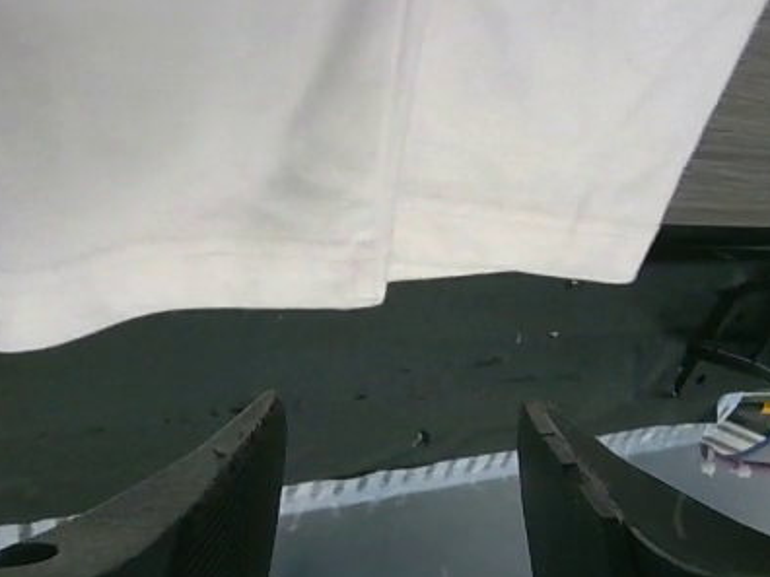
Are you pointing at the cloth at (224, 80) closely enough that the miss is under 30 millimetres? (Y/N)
N
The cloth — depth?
Approximately 195 millimetres.
